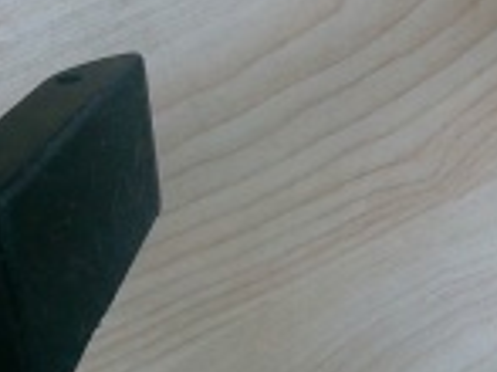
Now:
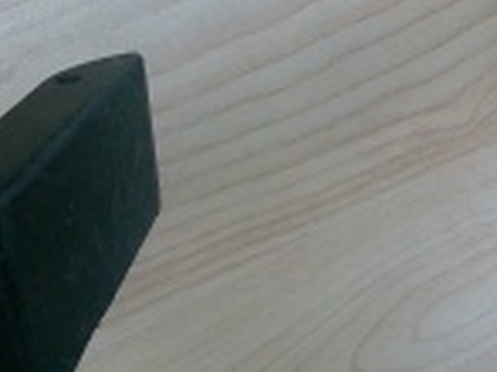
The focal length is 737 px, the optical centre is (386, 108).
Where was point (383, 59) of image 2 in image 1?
[342, 111]
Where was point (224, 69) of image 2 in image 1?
[174, 131]
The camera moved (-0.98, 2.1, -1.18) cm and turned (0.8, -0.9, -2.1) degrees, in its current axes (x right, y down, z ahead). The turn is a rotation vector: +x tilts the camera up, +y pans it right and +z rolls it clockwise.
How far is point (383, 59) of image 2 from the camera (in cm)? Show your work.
In image 1: (342, 111)
Lens distortion: small
Corrected for the turn = (342, 111) rotated by (-0.8, 0.9, 2.1) degrees = (353, 120)
Disparity in y = 120 - 59 = 61 px
Pixels from centre = 120 - 108 = 12 px
Depth = (focal length · move down - pixels from centre · move ahead) / disparity = (737 · 2.1 - 12 · (-1.18)) / 61 = (1547.7 - (-14.16)) / 61 = 1561.86 / 61 = 25.6 cm
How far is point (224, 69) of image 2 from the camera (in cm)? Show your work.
In image 1: (174, 131)
Lens distortion: small
Corrected for the turn = (174, 131) rotated by (-0.8, 0.9, 2.1) degrees = (185, 134)
Disparity in y = 134 - 69 = 65 px
Pixels from centre = 134 - 108 = 26 px
Depth = (focal length · move down - pixels from centre · move ahead) / disparity = (737 · 2.1 - 26 · (-1.18)) / 65 = (1547.7 - (-30.68)) / 65 = 1578.38 / 65 = 24.3 cm
